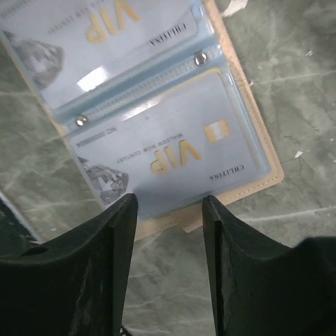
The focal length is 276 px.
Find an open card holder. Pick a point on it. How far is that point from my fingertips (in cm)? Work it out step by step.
Where the fingertips would meet: pixel (174, 197), depth ≈ 14.9 cm
Open card holder: pixel (162, 119), depth ≈ 13.9 cm
Ahead = object depth − fingertip depth = 13.9 − 14.9 = -1.0 cm
Right of the fingertips ≈ -0.6 cm
Down from the fingertips ≈ -4.0 cm
Total distance = √(ahead² + right² + down²) = √((-1.0)² + (-0.6)² + (-4.0)²) = 4.2 cm
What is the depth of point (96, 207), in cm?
17.2
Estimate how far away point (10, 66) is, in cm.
14.8
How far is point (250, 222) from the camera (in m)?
0.168
